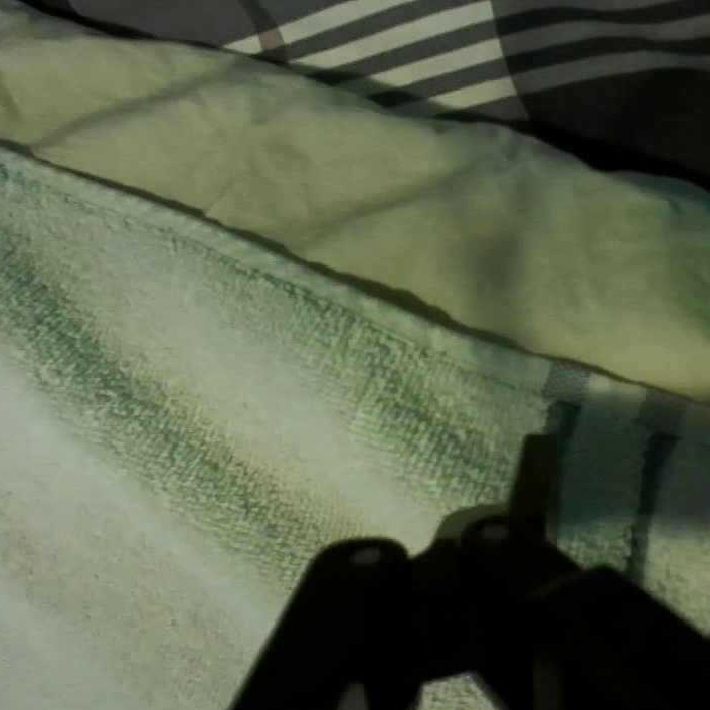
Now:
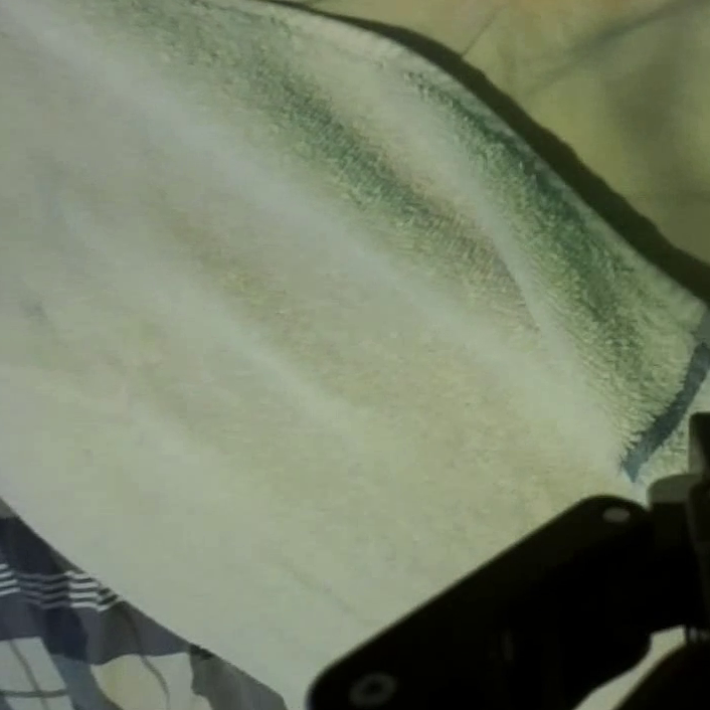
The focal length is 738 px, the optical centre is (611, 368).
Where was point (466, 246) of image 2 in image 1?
[169, 443]
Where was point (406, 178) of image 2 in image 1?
[113, 357]
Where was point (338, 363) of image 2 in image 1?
[31, 559]
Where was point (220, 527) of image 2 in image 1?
out of view
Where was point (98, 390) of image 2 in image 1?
out of view
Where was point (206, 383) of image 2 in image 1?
out of view
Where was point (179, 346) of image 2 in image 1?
out of view
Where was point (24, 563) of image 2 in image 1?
out of view
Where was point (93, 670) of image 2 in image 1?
out of view
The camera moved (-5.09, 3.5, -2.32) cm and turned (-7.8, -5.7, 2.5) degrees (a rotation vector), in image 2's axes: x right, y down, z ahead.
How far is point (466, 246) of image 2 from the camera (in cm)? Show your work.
In image 1: (169, 443)
Lens distortion: small
With the camera's turn undone = (169, 443) rotated by (7.8, 5.7, -2.5) degrees = (267, 358)
Parallax in x = 267 - 466 = -199 px
Pixels from centre = 267 - 611 = -344 px
Depth = (focal length · move right - pixels from centre · move ahead) / parallax = (738 · (-5.09) - (-344) · (-2.32)) / (-199) = (-3756.42 - 798.08) / (-199) = -4554.5 / (-199) = 22.9 cm
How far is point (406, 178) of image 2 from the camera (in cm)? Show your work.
In image 1: (113, 357)
Lens distortion: small
With the camera's turn undone = (113, 357) rotated by (7.8, 5.7, -2.5) degrees = (207, 279)
Parallax in x = 207 - 406 = -199 px
Pixels from centre = 207 - 611 = -404 px
Depth = (focal length · move right - pixels from centre · move ahead) / parallax = (738 · (-5.09) - (-404) · (-2.32)) / (-199) = (-3756.42 - 937.28) / (-199) = -4693.7 / (-199) = 23.6 cm
